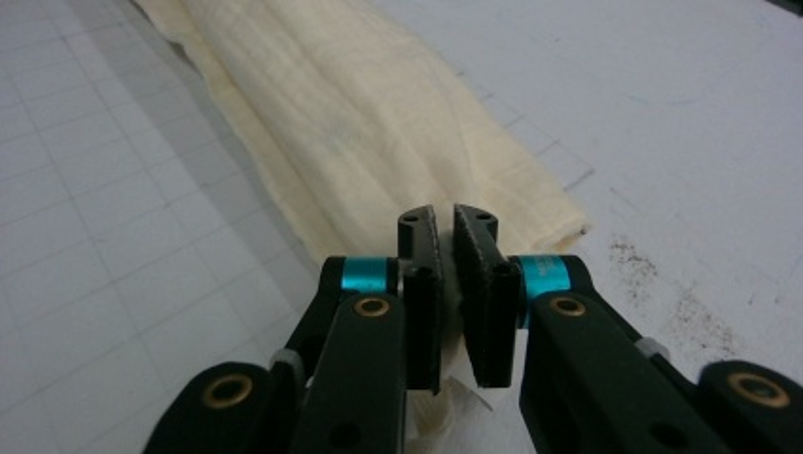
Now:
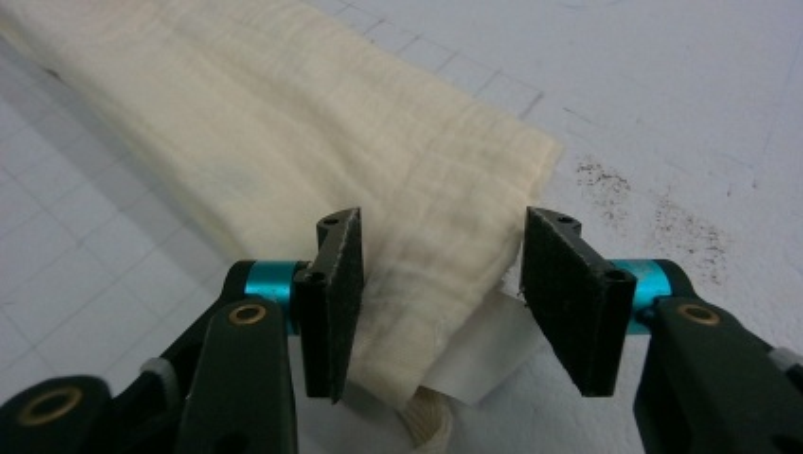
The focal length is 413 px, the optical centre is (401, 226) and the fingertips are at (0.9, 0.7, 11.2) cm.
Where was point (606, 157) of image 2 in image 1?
[641, 242]
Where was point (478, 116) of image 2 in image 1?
[525, 173]
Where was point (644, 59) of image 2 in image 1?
[694, 160]
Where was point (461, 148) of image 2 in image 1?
[496, 194]
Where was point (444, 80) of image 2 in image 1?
[511, 136]
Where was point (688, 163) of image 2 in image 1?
[717, 265]
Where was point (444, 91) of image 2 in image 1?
[507, 145]
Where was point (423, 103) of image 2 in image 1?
[486, 150]
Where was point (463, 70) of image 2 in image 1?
[525, 133]
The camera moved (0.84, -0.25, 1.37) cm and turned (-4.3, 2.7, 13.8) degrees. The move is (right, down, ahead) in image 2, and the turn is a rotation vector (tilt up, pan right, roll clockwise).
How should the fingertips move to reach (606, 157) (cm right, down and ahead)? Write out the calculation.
Match in image 1: (641, 242)
Lens distortion: small
With the camera's turn undone = (641, 242) rotated by (4.3, -2.7, -13.8) degrees = (610, 157)
Shift in x = 610 - 606 = 4 px, too small to triangulate
Depth by eye ≈ 14.1 cm
Right of the camera = (x - centre x) · depth / focal length = (606 - 401) · 14.1 / 413 = 7.0 cm
Down from the camera = (y - centre y) · depth / focal length = (157 - 226) · 14.1 / 413 = -2.4 cm
From the fingertips = (right, down, depth) - fingertips = (7.0, -2.4, 14.1) - (0.9, 0.7, 11.2) = (6.1, -3.1, 2.9) cm
Between the fingers? no
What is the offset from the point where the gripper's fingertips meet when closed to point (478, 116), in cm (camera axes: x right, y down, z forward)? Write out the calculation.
Match in image 1: (525, 173)
Lens distortion: small
With the camera's turn undone = (525, 173) rotated by (4.3, -2.7, -13.8) degrees = (486, 116)
Shift in x = 486 - 478 = 8 px, too small to triangulate
Depth by eye ≈ 13.3 cm
Right of the camera = (x - centre x) · depth / focal length = (478 - 401) · 13.3 / 413 = 2.5 cm
Down from the camera = (y - centre y) · depth / focal length = (116 - 226) · 13.3 / 413 = -3.5 cm
From the fingertips = (right, down, depth) - fingertips = (2.5, -3.5, 13.3) - (0.9, 0.7, 11.2) = (1.6, -4.2, 2.1) cm
Between the fingers? no
